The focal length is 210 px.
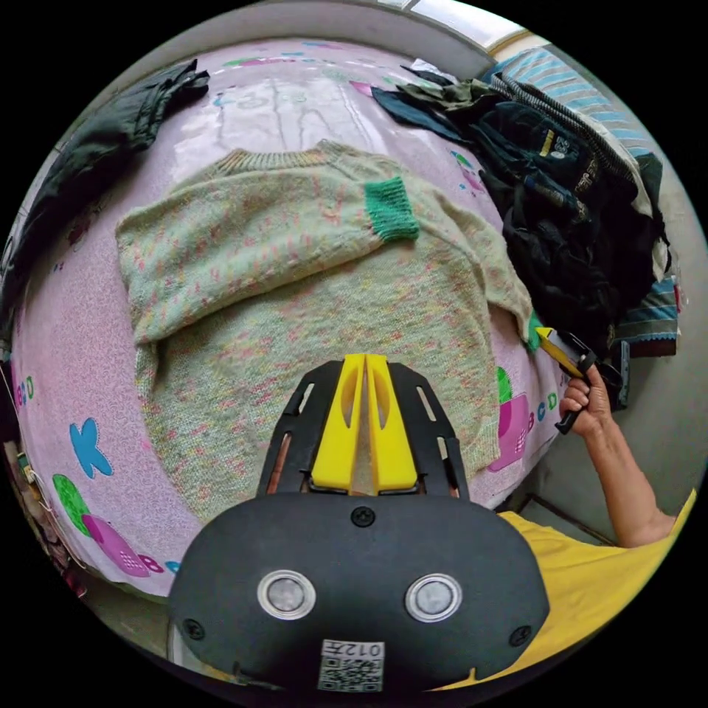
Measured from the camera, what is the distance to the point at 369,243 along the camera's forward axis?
16.8cm

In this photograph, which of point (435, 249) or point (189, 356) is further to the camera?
point (435, 249)

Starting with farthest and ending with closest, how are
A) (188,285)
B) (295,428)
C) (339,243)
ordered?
(339,243), (188,285), (295,428)

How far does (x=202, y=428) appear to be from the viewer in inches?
4.83

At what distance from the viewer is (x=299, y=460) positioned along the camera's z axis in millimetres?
67

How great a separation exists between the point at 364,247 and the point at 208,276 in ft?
0.42

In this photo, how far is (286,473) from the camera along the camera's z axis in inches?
2.46

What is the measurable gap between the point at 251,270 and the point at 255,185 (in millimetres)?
106

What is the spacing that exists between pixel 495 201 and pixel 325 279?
40.7cm

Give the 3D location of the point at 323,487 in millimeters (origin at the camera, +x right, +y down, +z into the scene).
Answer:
(-12, 42, 62)

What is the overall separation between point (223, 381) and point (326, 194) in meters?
0.20

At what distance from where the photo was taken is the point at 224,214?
5.06 inches

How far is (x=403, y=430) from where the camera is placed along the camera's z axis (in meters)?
0.08

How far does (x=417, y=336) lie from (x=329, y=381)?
106 mm

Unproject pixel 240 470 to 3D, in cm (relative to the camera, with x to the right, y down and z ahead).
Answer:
(-9.0, 8.2, 13.0)

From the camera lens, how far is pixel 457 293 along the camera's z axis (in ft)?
0.63

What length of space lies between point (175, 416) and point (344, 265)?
7.15 inches

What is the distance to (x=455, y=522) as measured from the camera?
0.142 ft

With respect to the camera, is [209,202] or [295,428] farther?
[209,202]

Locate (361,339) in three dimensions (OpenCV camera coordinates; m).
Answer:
(0.002, -0.017, 0.163)

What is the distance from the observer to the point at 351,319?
0.530 ft

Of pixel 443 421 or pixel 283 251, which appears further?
pixel 283 251

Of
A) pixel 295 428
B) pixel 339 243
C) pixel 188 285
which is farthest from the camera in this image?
pixel 339 243
